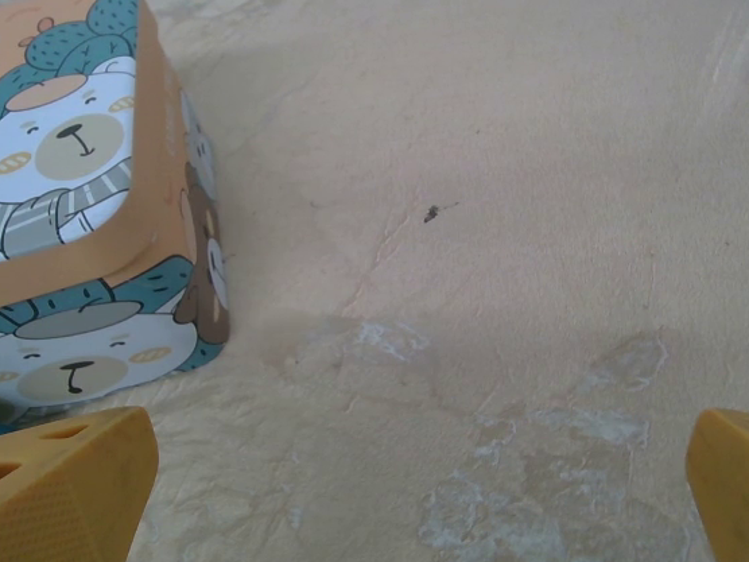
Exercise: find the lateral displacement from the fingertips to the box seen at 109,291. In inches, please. It's 3.2 inches left.
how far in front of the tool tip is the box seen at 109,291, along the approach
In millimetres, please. Roughly 47 millimetres ahead of the tips.
